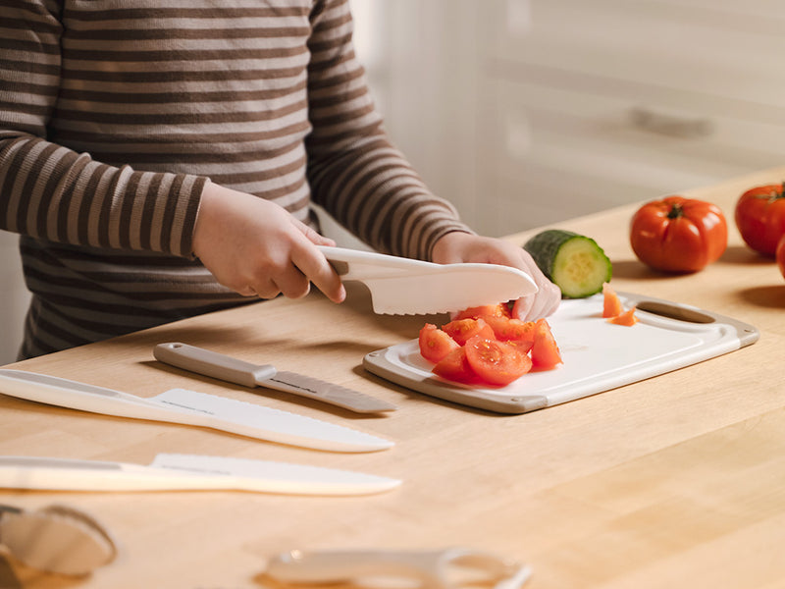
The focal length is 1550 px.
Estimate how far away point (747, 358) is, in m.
1.114
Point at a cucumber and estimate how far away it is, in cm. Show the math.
Position in the image: (570, 261)
Edge pixels: (532, 238), (605, 282)
Size in the image = sqrt((605 - 532)**2 + (282 - 238)**2) = 85 px
Real size ~ 6.8 cm
Depth = focal length * real size / size in the image = 1550 * 6.8 / 85 = 124.0 cm
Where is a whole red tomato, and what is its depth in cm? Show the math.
Position in the image: (678, 234)
Edge pixels: (630, 235), (727, 234)
Size in the image = sqrt((727 - 630)**2 + (235 - 234)**2) = 97 px
Real size ~ 8.2 cm
Depth = focal length * real size / size in the image = 1550 * 8.2 / 97 = 131.0 cm
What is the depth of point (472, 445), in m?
0.979
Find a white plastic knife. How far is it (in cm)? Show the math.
Position in the image: (265, 377)
Edge pixels: (153, 349), (394, 408)
Size in the image = sqrt((394 - 153)**2 + (408 - 349)**2) = 248 px
Real size ~ 17.0 cm
Depth = focal length * real size / size in the image = 1550 * 17.0 / 248 = 106.2 cm
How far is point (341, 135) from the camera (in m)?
1.426
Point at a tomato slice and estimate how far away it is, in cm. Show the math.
Position in the image: (496, 360)
Edge pixels: (464, 348), (528, 371)
Size in the image = sqrt((528 - 464)**2 + (371 - 348)**2) = 68 px
Real size ~ 4.6 cm
Depth = focal length * real size / size in the image = 1550 * 4.6 / 68 = 104.9 cm
